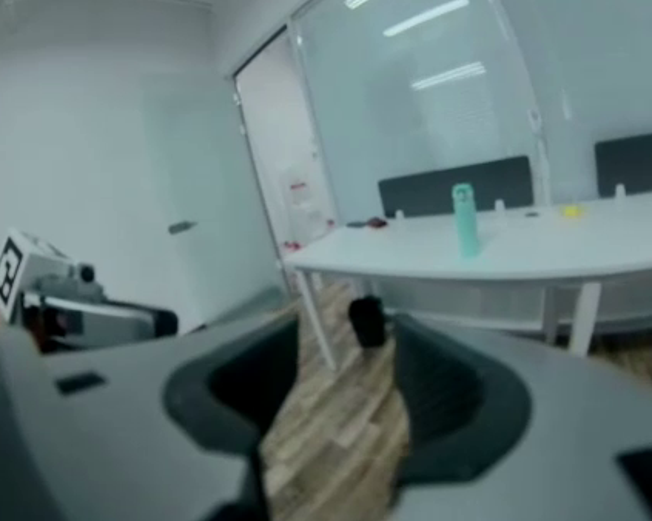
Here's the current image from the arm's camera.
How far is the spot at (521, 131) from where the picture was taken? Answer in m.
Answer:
0.72 m
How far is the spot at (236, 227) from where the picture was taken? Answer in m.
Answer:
2.06 m
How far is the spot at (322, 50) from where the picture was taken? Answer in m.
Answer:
1.13 m
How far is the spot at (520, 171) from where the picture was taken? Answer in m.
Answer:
0.79 m
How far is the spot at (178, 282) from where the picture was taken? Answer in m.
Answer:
1.78 m
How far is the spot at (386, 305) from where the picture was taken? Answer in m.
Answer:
1.73 m
